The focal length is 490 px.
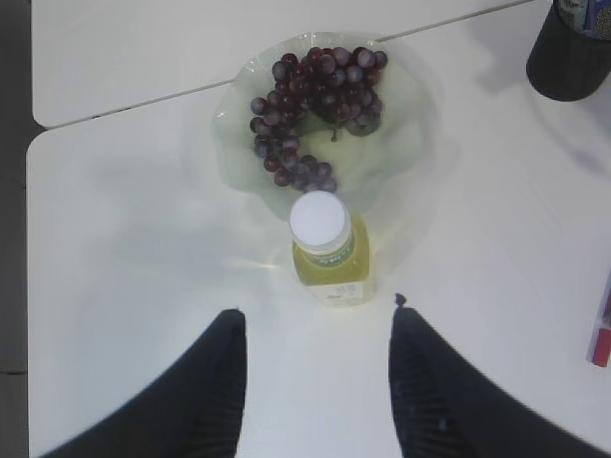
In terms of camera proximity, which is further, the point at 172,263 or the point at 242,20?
the point at 242,20

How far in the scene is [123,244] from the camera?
57.1 cm

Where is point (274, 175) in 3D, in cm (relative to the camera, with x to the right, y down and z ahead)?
(-3.5, -6.0, 54.2)

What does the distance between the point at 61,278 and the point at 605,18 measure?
634mm

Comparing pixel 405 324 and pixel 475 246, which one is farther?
pixel 475 246

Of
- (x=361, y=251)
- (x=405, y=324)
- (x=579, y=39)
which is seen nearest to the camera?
(x=405, y=324)

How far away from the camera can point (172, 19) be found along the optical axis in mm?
654

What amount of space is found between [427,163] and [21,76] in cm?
113.7

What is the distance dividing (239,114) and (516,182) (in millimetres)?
308

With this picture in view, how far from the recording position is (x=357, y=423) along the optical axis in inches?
18.68

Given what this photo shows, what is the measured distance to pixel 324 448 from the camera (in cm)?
47.3

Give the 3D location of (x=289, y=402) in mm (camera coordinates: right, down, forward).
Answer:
(-16, 171, 491)

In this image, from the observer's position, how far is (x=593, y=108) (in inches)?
20.66

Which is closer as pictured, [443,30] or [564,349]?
[564,349]

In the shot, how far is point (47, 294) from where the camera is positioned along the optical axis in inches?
22.48

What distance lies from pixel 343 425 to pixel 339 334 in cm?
8.4

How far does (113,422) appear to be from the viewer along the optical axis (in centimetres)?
7.4

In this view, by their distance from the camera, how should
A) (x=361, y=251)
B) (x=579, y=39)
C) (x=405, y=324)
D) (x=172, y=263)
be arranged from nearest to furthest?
(x=405, y=324), (x=361, y=251), (x=579, y=39), (x=172, y=263)

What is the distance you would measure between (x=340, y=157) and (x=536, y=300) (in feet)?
0.81

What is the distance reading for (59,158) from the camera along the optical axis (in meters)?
0.62

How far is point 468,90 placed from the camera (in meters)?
0.56

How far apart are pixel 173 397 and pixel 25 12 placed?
145.6cm

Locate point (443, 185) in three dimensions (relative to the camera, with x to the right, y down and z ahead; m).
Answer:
(0.149, -0.047, 0.527)
